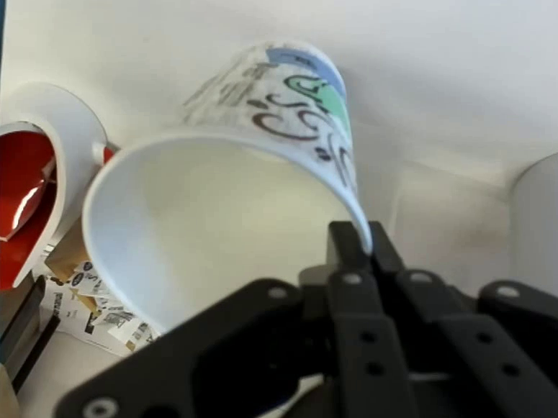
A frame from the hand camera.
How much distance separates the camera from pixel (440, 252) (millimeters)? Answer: 353 mm, roughly.
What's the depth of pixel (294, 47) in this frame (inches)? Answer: Its depth is about 10.0 in.
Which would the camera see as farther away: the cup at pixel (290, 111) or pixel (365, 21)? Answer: The farther one is pixel (365, 21).
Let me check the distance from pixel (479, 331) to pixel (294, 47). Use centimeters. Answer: Around 18.5 cm, point to point.
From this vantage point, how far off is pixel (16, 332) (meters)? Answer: Around 0.424 m.
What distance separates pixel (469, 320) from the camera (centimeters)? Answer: The camera is 10.5 cm from pixel (469, 320).
